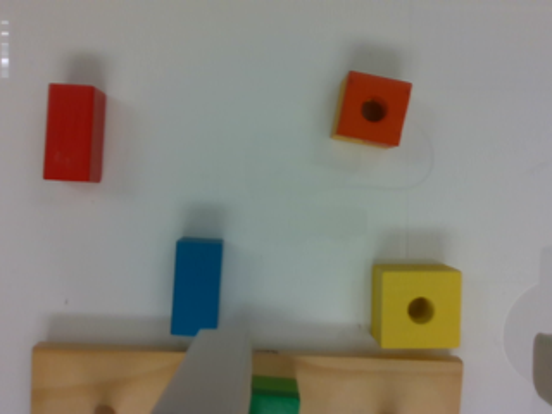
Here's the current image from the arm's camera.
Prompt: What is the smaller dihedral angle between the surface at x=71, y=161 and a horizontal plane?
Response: 2 deg

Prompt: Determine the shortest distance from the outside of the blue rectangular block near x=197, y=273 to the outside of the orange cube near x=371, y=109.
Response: 9.5 centimeters

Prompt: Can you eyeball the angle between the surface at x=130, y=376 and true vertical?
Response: 89 deg

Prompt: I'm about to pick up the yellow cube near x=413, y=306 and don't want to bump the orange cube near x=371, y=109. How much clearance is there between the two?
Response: 7.8 centimeters

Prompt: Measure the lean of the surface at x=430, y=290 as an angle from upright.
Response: 89 deg

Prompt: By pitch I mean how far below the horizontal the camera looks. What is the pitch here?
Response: 87 deg

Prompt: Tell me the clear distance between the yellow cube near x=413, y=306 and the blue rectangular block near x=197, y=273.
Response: 10.0 centimeters

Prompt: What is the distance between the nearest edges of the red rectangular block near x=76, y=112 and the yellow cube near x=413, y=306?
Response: 18.8 centimeters

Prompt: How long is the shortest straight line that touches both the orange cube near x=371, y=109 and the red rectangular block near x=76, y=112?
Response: 14.7 centimeters

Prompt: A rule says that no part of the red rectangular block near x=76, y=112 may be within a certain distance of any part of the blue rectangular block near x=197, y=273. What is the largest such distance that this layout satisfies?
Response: 6.6 centimeters

